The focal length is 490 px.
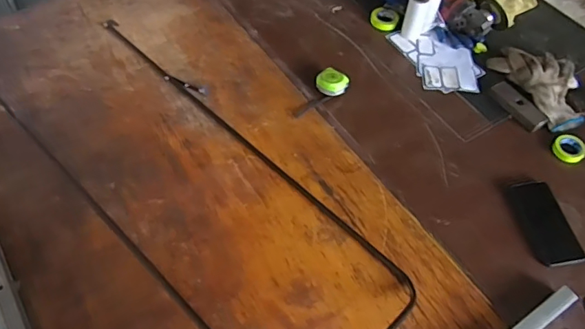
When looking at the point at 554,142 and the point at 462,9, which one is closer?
the point at 554,142

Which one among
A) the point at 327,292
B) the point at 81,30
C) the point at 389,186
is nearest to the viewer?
the point at 327,292

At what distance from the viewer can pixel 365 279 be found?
793 millimetres

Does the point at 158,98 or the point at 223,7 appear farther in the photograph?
the point at 223,7

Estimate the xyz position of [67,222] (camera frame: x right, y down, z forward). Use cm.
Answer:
(-38.1, 9.9, 82.6)

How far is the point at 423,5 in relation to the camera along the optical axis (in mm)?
1084

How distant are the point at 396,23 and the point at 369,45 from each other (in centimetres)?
10.1

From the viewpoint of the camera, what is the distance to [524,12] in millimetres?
1188

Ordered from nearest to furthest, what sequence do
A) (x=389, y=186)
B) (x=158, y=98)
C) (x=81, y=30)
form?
(x=389, y=186)
(x=158, y=98)
(x=81, y=30)

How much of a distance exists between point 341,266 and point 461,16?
663mm

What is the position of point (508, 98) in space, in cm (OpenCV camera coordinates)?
(44.8, -13.7, 100.9)

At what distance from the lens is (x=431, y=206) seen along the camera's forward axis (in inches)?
34.14

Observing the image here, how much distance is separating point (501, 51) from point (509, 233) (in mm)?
480

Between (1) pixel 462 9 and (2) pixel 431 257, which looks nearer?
(2) pixel 431 257

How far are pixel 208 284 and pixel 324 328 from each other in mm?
194

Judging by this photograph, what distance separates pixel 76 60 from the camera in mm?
1065

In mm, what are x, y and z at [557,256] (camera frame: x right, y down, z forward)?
(442, 153, 813)

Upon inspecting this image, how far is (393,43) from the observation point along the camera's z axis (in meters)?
1.138

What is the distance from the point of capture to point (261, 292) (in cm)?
77.9

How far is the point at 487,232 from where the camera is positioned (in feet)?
2.690

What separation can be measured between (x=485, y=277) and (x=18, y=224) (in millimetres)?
789

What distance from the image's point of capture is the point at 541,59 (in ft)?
3.484

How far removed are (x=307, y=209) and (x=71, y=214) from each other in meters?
0.406
